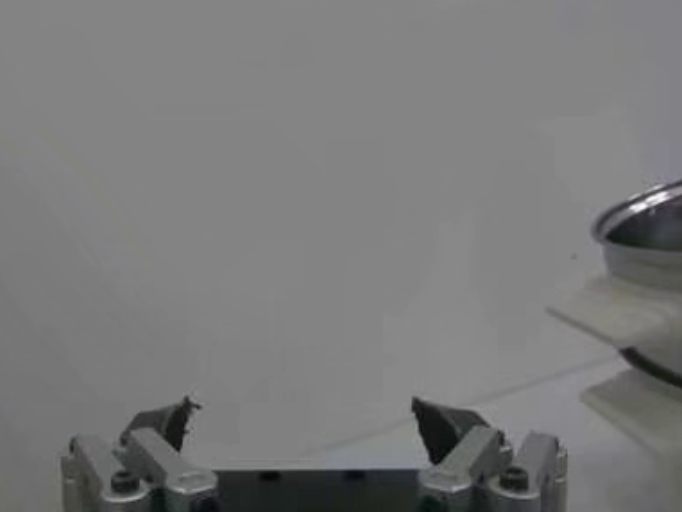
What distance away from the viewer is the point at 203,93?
2.040ft

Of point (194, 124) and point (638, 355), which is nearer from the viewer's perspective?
point (638, 355)

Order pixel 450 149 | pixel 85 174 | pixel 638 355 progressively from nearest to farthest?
pixel 638 355, pixel 85 174, pixel 450 149

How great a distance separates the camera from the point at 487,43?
653 mm

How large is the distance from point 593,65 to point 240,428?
0.56m

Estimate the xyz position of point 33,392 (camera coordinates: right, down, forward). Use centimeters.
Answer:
(-36.6, 16.2, 65.5)

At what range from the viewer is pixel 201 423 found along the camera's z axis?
68.4cm

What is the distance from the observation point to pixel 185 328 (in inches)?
26.04

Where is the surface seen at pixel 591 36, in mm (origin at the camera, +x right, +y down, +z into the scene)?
(263, -232, 666)

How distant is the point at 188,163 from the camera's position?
2.072ft

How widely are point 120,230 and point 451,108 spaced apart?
1.267ft

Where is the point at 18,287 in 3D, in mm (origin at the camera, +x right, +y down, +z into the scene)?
(-368, 35, 631)

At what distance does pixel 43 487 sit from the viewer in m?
0.68

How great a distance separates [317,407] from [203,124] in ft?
1.15

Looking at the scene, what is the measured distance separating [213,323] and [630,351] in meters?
0.44

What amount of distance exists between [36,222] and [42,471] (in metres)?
0.31

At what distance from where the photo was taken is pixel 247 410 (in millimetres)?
688

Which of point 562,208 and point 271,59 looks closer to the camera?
point 271,59

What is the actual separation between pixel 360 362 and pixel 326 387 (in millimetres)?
50

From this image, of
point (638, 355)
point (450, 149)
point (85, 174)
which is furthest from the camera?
point (450, 149)

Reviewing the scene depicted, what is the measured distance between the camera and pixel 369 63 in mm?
640

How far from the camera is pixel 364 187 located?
26.01 inches

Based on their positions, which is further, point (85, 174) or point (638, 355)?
point (85, 174)
